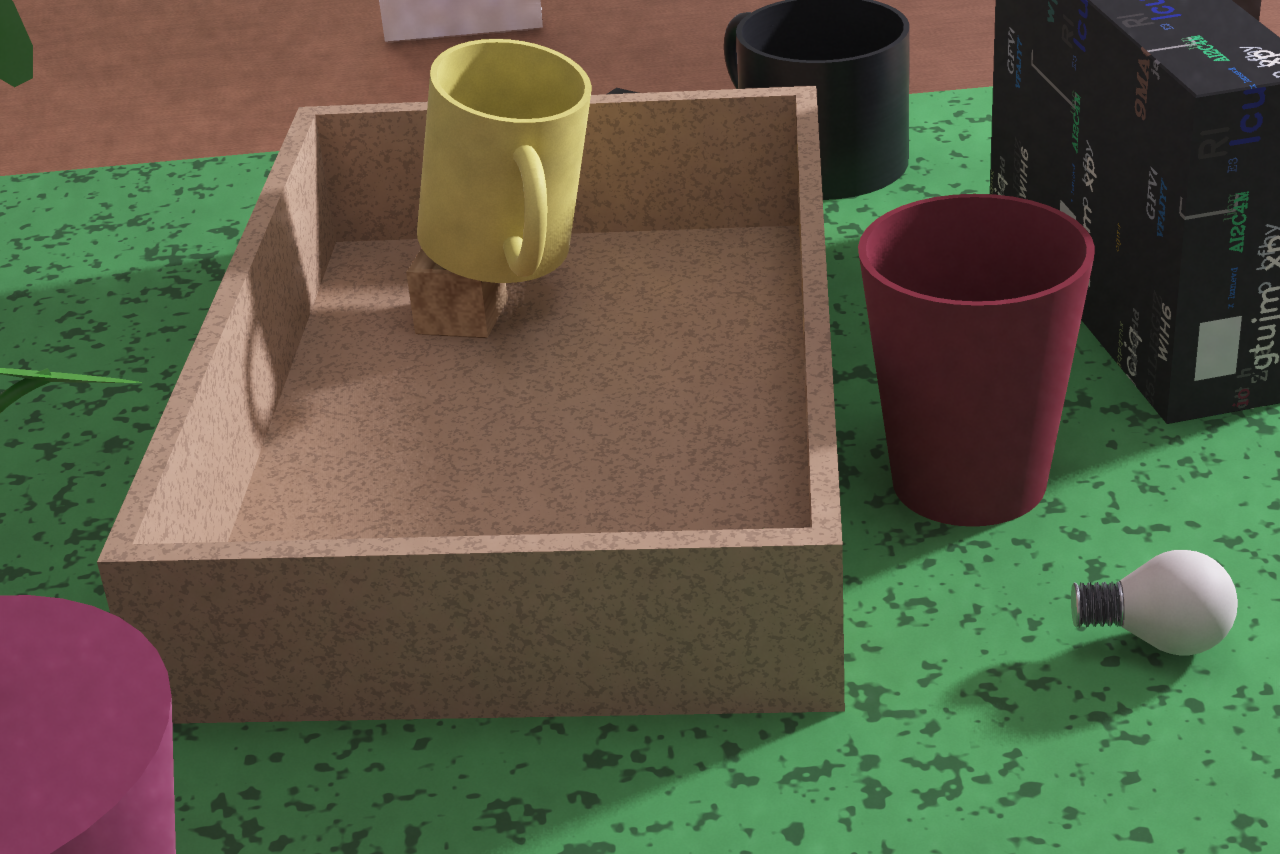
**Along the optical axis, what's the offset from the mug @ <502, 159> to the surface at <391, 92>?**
The extra depth of the surface at <391, 92> over the mug @ <502, 159> is 2.033 metres.

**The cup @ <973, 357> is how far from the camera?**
From the lens, the cup @ <973, 357> is about 0.773 metres away.

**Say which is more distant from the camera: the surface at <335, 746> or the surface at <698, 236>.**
Checking the surface at <335, 746> against the surface at <698, 236>, the farther from the camera turns out to be the surface at <698, 236>.

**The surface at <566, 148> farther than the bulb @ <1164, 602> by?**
Depth-wise, the surface at <566, 148> exceeds the bulb @ <1164, 602> by 0.185 metres.

